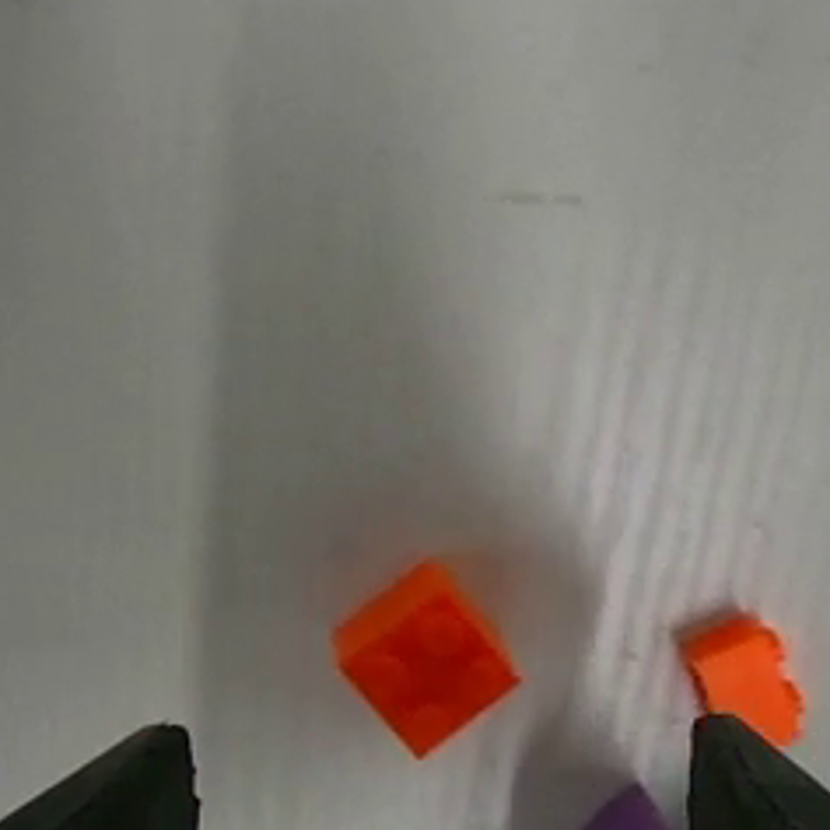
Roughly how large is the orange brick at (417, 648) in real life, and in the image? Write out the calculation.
Physical span ≈ 1.8 cm
Edges: (377, 596), (471, 717)
Span in pixels = √((471 − 377)² + (717 − 596)²) = 153 px
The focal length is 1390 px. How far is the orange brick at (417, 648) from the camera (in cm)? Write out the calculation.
Depth = focal length × physical span ÷ span in pixels = 1390 × 1.8 ÷ 153 = 16.4 cm
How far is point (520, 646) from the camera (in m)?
0.175
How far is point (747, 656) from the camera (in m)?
0.174
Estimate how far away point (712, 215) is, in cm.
16.3
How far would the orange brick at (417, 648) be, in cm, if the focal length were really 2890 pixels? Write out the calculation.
Depth = focal length × physical span ÷ span in pixels = 2890 × 1.8 ÷ 153 = 34.0 cm
